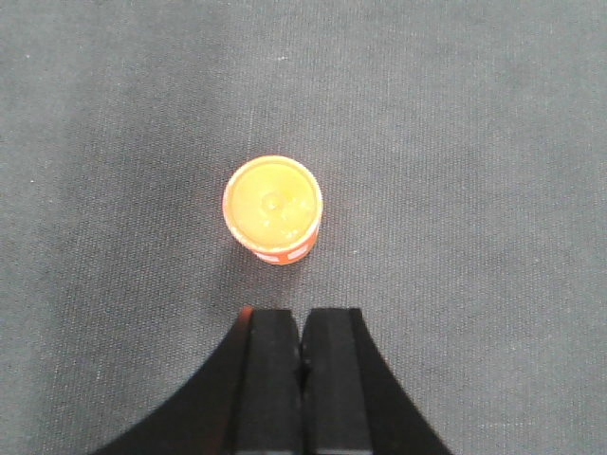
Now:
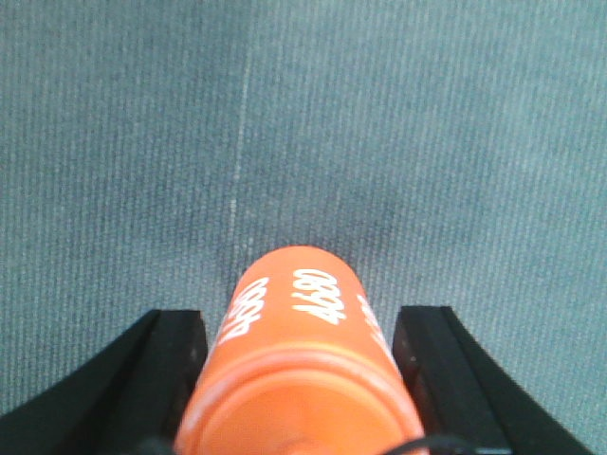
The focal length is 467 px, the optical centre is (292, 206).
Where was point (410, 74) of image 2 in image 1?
[353, 111]
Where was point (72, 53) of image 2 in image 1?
[194, 104]
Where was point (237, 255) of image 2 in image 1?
hidden
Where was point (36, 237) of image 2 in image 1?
[164, 193]
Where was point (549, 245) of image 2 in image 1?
[427, 187]
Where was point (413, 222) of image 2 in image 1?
[360, 178]
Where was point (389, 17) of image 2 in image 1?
[342, 87]
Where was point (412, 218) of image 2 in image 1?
[359, 176]
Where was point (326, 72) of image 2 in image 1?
[314, 111]
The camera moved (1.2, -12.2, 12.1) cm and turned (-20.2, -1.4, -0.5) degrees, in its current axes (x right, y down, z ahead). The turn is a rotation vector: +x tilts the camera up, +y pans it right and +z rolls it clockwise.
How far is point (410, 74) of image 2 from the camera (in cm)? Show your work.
Match in image 1: (353, 111)
Lens distortion: small
With the camera's turn undone = (353, 111) rotated by (20.2, 1.4, 0.5) degrees = (377, -83)
Parallax in y = -83 - 74 = -157 px
Pixels from centre = -83 - 206 = -289 px
Depth = (focal length * move down - pixels from centre * move ahead) / parallax = (467 * (-12.2) - (-289) * 12.1) / (-157) = (-5697.4 - (-3496.9)) / (-157) = -2200.5 / (-157) = 14.0 cm
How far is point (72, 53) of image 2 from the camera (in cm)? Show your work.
Match in image 1: (194, 104)
Lens distortion: small
With the camera's turn undone = (194, 104) rotated by (20.2, 1.4, 0.5) degrees = (193, -92)
Parallax in y = -92 - 53 = -145 px
Pixels from centre = -92 - 206 = -298 px
Depth = (focal length * move down - pixels from centre * move ahead) / parallax = (467 * (-12.2) - (-298) * 12.1) / (-145) = (-5697.4 - (-3605.8)) / (-145) = -2091.6 / (-145) = 14.4 cm
